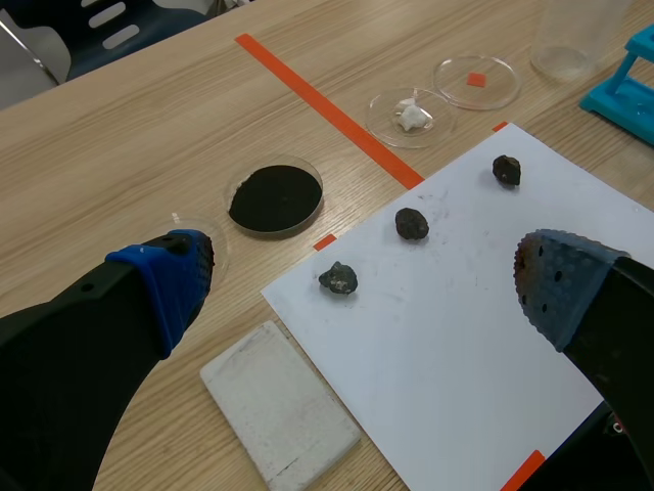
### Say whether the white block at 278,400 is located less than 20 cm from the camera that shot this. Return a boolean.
false

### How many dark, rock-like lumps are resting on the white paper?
There are three dark, rock-like lumps on the white paper.

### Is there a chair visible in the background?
Yes, at the upper left.

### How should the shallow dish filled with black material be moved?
Keep it level to avoid spilling.

